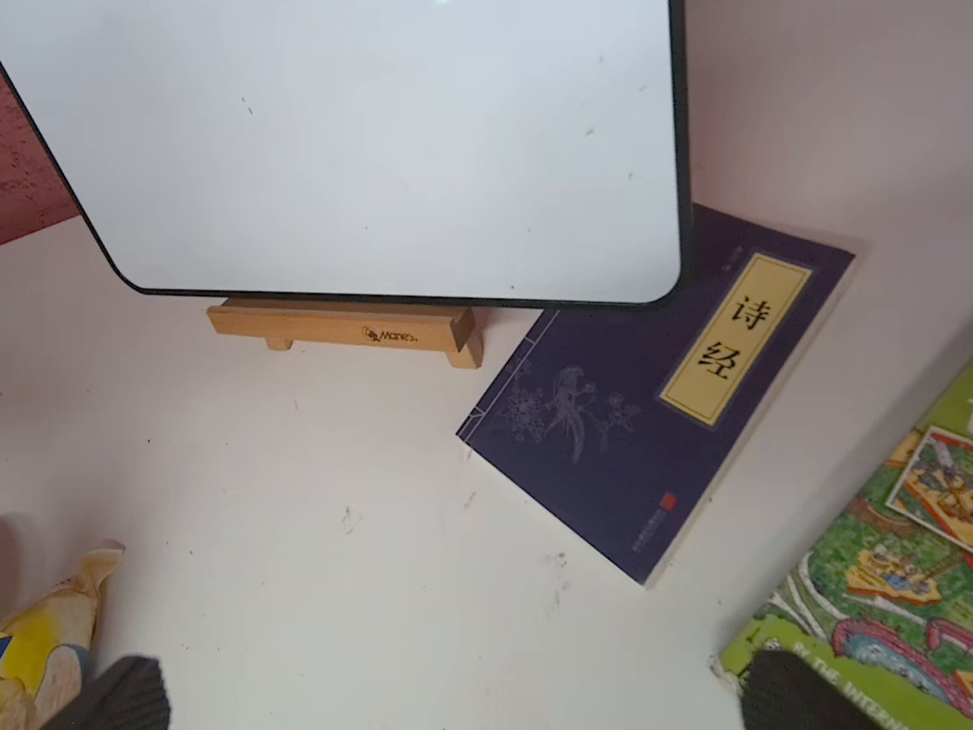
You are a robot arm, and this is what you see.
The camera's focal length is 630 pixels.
(1) In a copy of this image mirrored left-to-right, is the wooden easel to the left or right of the dark blue book?
Solution: Right.
(2) If you reflected this image in a mirror held along its bottom edge, would the reflection show the dark blue book to the left or right of the wooden easel?
Solution: Right.
